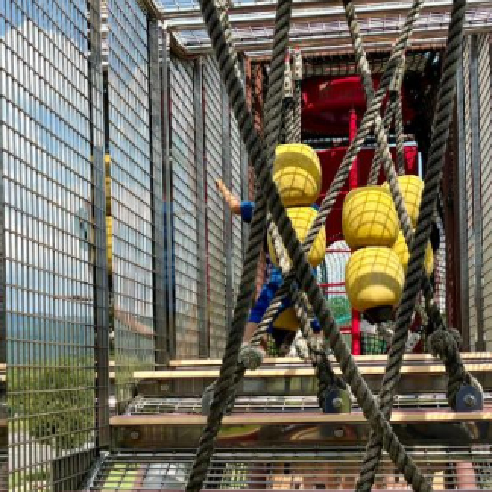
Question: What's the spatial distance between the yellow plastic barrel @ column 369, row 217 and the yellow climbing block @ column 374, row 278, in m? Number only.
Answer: 0.26

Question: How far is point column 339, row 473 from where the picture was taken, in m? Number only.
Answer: 4.82

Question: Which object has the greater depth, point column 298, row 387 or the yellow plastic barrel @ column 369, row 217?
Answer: point column 298, row 387

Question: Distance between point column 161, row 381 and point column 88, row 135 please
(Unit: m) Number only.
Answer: 1.41

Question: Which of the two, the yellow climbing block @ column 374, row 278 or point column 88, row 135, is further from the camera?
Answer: point column 88, row 135

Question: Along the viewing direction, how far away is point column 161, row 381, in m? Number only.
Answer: 5.82

